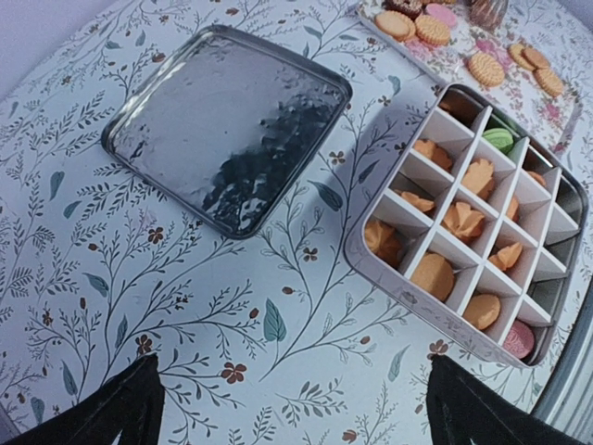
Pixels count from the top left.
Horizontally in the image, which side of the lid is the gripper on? right
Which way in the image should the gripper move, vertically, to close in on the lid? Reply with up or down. up
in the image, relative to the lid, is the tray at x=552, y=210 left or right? right
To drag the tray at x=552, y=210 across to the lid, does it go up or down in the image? up
